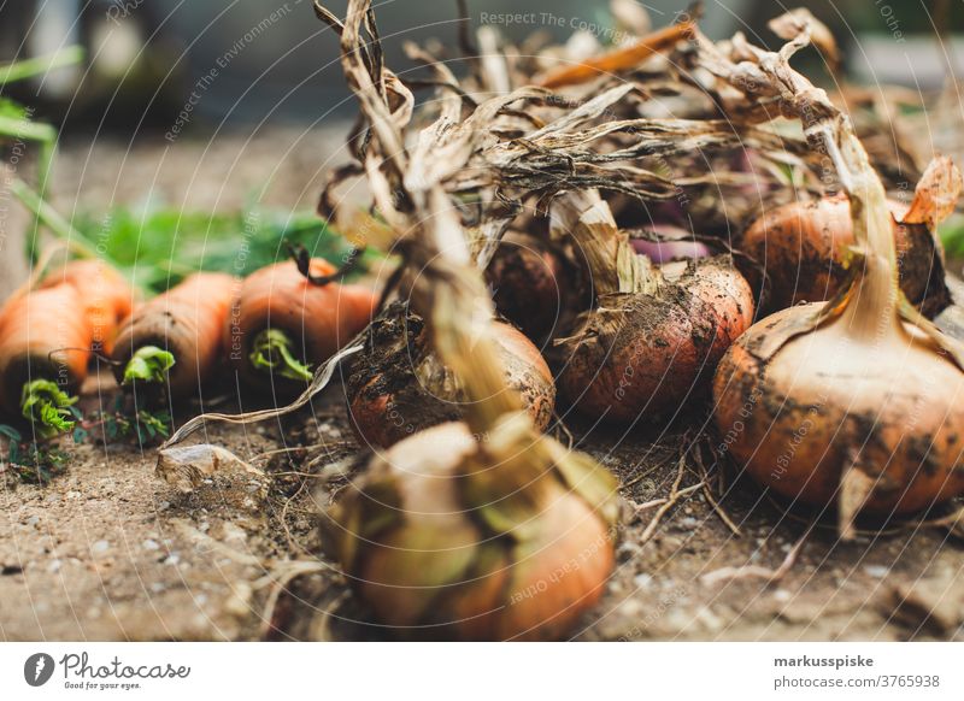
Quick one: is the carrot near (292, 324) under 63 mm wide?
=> Yes
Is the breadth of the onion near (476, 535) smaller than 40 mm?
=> No
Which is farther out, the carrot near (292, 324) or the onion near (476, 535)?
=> carrot
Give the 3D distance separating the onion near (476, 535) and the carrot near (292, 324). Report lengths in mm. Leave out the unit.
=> 144
